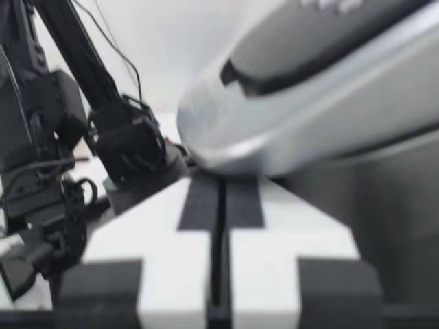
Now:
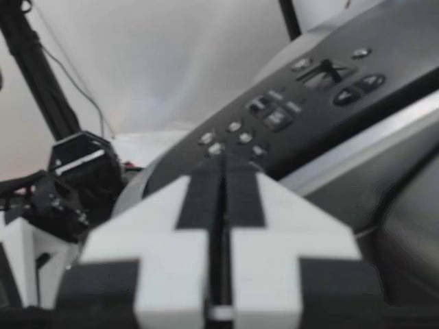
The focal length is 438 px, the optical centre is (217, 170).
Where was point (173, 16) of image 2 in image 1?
out of view
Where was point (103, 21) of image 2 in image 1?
out of view
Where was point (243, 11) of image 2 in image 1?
out of view
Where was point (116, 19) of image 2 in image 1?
out of view
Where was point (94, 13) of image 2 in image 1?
out of view
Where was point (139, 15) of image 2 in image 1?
out of view
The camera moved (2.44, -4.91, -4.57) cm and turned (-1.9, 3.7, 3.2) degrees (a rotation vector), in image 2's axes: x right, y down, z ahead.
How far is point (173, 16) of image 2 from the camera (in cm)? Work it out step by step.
In image 1: out of view, so can't triangulate
Depth by eye ≈ 79.0 cm
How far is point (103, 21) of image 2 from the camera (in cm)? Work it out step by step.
In image 1: out of view, so can't triangulate
Depth by eye ≈ 82.3 cm
